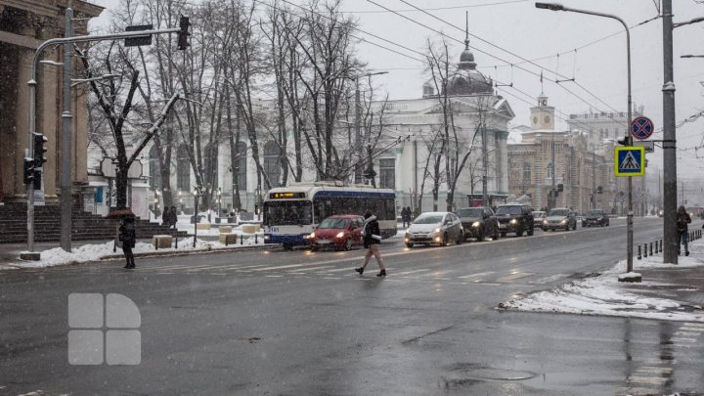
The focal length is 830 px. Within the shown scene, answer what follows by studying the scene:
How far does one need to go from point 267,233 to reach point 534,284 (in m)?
21.2

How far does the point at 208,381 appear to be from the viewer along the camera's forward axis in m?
8.20

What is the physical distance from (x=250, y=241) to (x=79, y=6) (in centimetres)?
1628

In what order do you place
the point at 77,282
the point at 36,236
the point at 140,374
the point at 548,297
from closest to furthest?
the point at 140,374 → the point at 548,297 → the point at 77,282 → the point at 36,236

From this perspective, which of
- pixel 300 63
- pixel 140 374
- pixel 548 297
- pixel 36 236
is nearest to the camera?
pixel 140 374

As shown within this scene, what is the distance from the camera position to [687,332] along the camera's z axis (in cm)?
1177

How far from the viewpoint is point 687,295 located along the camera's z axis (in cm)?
1634

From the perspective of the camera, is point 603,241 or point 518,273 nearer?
point 518,273

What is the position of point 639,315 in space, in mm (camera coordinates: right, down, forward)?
(4722, 1924, 13586)

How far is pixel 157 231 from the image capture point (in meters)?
43.8

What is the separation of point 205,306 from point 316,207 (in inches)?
973

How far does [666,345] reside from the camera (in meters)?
10.6

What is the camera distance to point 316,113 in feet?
155

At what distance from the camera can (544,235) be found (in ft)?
173

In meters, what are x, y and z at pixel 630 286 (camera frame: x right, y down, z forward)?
(6.01, 1.92, 17.91)

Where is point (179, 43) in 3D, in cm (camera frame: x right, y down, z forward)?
(-479, -429, 2302)

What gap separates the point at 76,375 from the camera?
8445mm

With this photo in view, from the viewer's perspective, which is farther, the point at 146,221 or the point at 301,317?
the point at 146,221

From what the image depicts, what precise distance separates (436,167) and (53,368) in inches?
2377

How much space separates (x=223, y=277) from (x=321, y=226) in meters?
15.3

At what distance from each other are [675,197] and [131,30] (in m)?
16.8

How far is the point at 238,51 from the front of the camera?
182ft

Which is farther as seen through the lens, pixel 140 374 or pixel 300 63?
pixel 300 63
